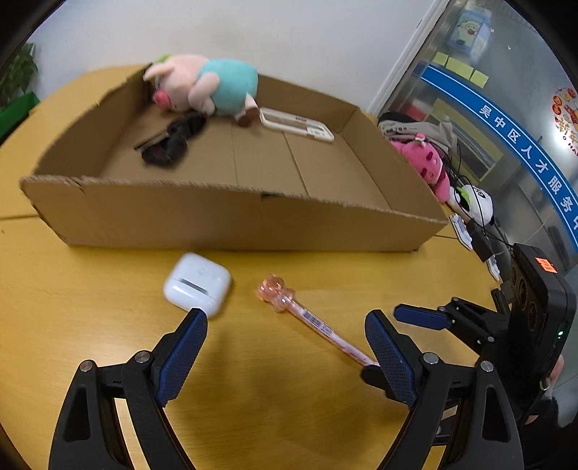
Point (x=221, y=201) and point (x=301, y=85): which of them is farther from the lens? My answer is point (x=301, y=85).
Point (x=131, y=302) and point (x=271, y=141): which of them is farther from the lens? My answer is point (x=271, y=141).
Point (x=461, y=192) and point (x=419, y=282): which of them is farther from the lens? My answer is point (x=461, y=192).
